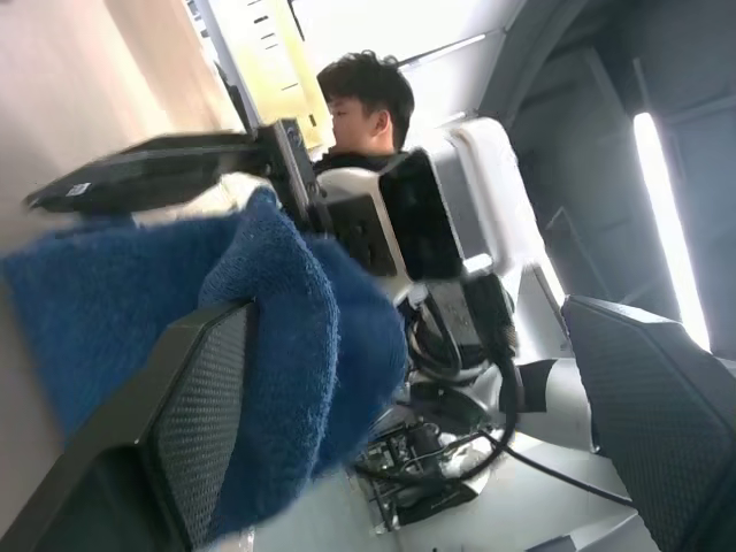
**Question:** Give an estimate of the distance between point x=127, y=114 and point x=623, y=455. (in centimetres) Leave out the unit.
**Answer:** 25.5

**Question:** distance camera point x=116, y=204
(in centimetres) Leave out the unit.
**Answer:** 13.6

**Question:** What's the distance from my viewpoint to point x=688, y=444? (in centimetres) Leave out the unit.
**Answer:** 6.1

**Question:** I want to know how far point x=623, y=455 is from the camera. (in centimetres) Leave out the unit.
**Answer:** 7.9

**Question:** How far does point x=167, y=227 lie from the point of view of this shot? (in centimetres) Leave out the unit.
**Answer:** 12.0

